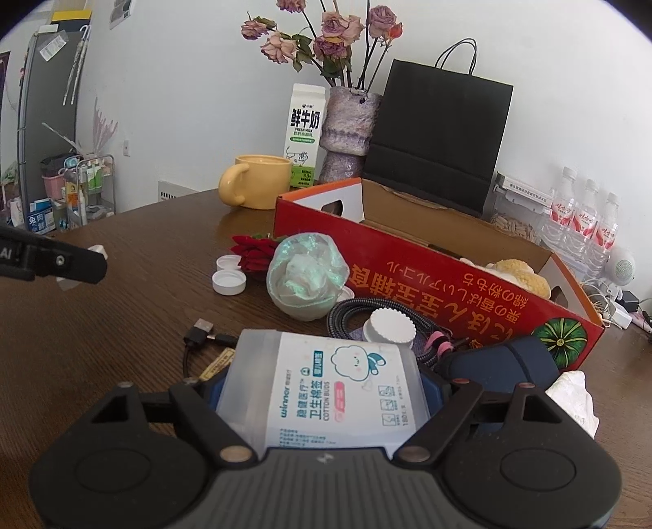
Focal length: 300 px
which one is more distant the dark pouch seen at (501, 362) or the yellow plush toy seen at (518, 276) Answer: In terms of distance to the camera, between the dark pouch seen at (501, 362) and the yellow plush toy seen at (518, 276) the larger belongs to the yellow plush toy.
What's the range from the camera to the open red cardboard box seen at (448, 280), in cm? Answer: The distance between the camera and the open red cardboard box seen at (448, 280) comes out to 23.2 cm.
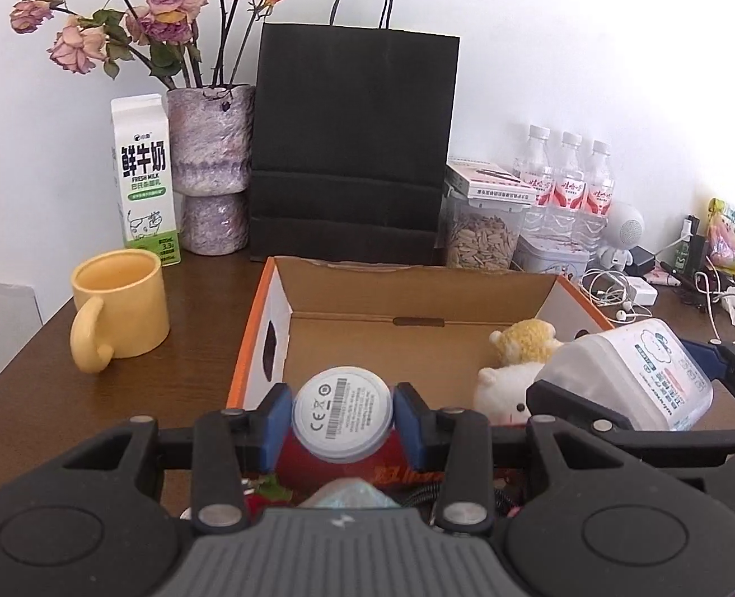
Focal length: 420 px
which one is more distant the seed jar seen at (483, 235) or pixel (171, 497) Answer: In terms of distance to the camera, between the seed jar seen at (483, 235) and pixel (171, 497) the larger belongs to the seed jar seen at (483, 235).
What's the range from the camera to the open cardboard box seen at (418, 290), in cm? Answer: The distance between the camera and the open cardboard box seen at (418, 290) comes out to 44.7 cm.
